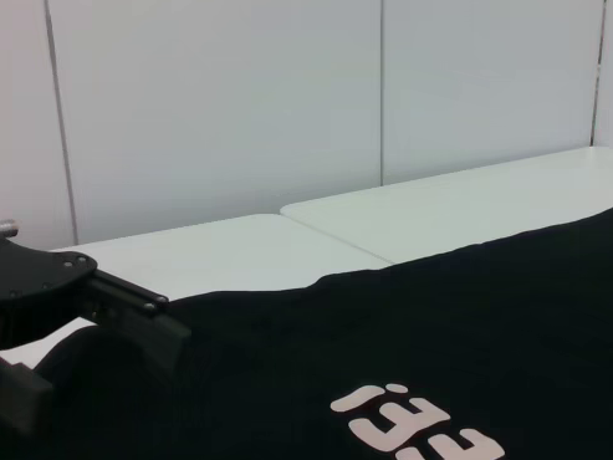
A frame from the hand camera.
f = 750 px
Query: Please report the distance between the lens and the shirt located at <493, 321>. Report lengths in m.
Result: 0.558 m.
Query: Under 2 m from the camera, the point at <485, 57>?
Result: Yep
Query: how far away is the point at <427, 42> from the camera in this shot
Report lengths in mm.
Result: I'd say 956 mm.
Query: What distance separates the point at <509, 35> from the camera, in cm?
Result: Roughly 101.5 cm from the viewpoint.
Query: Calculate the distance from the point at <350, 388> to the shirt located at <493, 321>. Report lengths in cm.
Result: I'd say 14.6 cm.
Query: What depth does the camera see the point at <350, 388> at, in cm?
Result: Roughly 46.9 cm.
